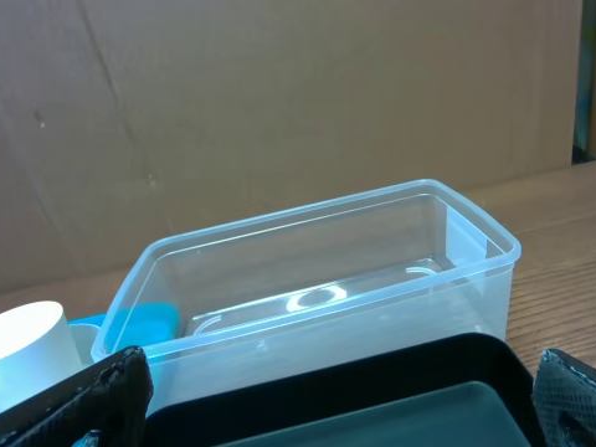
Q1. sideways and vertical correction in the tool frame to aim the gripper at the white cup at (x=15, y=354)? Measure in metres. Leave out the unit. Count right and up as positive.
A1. -0.24, -0.14

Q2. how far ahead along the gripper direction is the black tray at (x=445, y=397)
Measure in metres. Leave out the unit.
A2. 0.15

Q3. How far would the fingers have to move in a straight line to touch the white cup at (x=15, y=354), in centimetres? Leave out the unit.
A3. 31

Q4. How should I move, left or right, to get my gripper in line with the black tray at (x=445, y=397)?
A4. right

